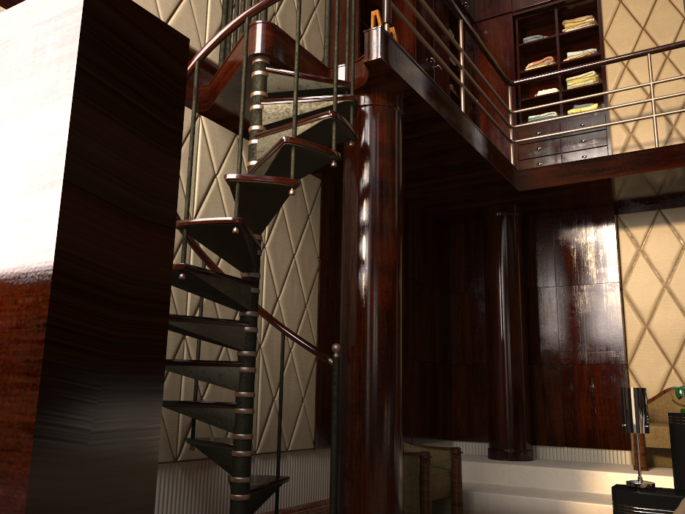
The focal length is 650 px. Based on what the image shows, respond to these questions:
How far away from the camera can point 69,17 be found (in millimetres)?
1350

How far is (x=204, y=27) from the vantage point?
11.6ft

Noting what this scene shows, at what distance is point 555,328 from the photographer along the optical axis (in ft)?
16.7

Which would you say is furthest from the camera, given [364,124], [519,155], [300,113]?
[519,155]

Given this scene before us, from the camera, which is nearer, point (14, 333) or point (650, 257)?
point (14, 333)

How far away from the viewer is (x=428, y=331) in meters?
5.13

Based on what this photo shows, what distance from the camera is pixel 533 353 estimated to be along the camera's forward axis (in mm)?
5148

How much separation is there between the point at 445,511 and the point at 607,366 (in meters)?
1.80

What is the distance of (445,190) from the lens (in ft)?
15.7

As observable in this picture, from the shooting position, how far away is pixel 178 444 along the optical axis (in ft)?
10.1

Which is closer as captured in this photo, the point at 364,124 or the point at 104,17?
the point at 104,17

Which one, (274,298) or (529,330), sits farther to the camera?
(529,330)

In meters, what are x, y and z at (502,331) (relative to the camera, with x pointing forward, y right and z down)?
(4.92, 1.21, 0.56)

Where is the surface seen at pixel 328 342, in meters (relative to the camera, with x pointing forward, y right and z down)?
(4.29, -0.09, 0.56)

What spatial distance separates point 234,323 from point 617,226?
3.59 metres

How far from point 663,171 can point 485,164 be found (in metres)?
1.19

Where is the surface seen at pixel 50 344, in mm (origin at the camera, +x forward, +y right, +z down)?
(1196, -543, 162)

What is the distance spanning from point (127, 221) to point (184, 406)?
5.13 ft

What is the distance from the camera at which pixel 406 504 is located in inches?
136

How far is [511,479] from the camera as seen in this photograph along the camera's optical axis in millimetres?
4424

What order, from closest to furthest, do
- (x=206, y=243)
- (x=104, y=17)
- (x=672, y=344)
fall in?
(x=104, y=17), (x=206, y=243), (x=672, y=344)

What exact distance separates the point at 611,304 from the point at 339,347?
9.18 feet

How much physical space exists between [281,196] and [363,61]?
0.87m
